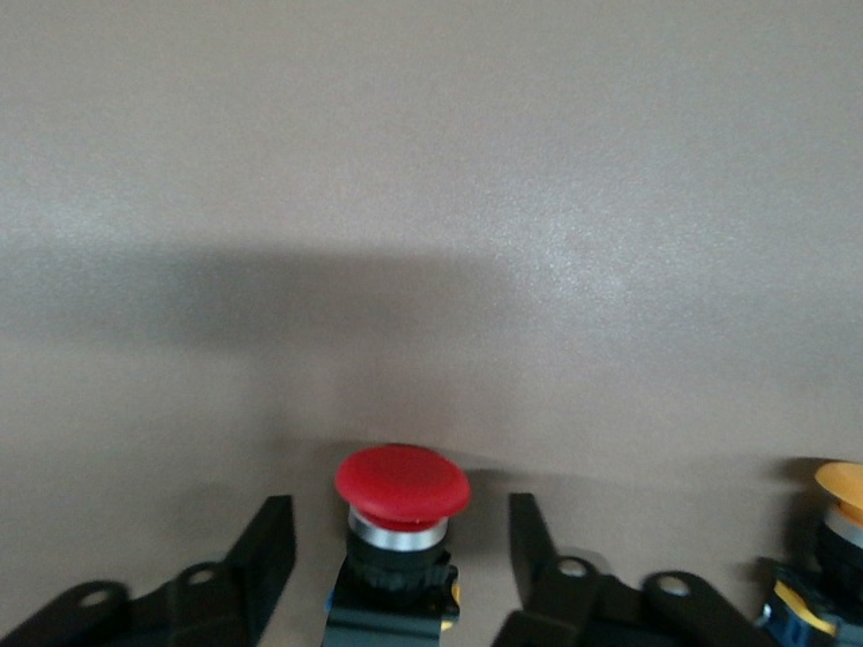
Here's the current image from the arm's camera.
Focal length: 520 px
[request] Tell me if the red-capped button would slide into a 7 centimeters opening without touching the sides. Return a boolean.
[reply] true
